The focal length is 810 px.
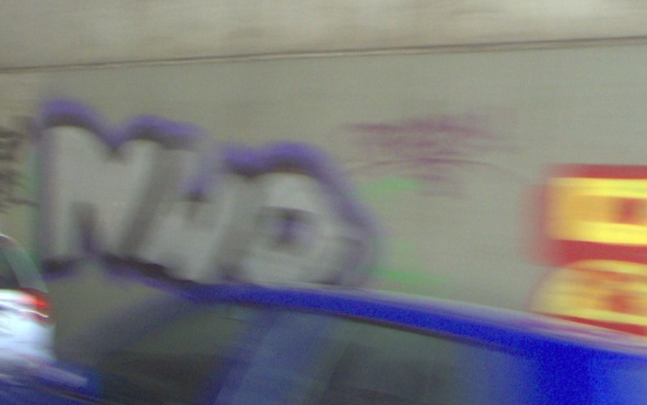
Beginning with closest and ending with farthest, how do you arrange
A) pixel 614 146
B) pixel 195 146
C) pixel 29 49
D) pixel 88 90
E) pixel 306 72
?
1. pixel 614 146
2. pixel 306 72
3. pixel 195 146
4. pixel 88 90
5. pixel 29 49

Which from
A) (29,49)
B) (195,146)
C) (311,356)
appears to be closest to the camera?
(311,356)

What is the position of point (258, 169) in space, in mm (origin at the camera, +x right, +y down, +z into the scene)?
(-436, -214, 5698)

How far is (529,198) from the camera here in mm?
4455

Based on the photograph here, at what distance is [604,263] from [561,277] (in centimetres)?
25

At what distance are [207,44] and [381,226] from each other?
2.07 m

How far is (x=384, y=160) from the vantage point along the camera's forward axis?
16.7 ft

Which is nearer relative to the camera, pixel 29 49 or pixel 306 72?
pixel 306 72

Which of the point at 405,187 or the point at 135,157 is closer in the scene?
the point at 405,187

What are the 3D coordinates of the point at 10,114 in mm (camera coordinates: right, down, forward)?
(-2758, -738, 7531)

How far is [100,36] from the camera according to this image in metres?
6.89

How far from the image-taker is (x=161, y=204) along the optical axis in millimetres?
6191

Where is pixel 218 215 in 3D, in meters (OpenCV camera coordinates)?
(-0.74, 0.10, 5.86)

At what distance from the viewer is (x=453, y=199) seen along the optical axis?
15.6 ft

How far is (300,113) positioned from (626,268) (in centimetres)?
239

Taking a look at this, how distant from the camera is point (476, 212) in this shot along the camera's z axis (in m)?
4.64

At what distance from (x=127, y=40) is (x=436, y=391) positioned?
14.3 feet

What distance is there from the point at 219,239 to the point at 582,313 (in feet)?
8.77

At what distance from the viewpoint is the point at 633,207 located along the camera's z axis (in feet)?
13.5

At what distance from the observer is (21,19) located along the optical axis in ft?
24.8

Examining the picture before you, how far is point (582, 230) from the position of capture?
14.0ft

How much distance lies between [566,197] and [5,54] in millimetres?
5452

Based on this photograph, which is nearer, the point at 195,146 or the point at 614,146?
the point at 614,146
